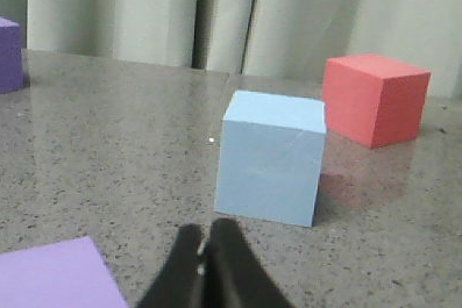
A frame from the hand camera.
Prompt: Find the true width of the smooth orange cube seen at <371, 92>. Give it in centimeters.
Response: The smooth orange cube seen at <371, 92> has a width of 8.4 centimeters.

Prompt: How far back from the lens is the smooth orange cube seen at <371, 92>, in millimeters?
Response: From the lens, the smooth orange cube seen at <371, 92> is about 458 millimeters away.

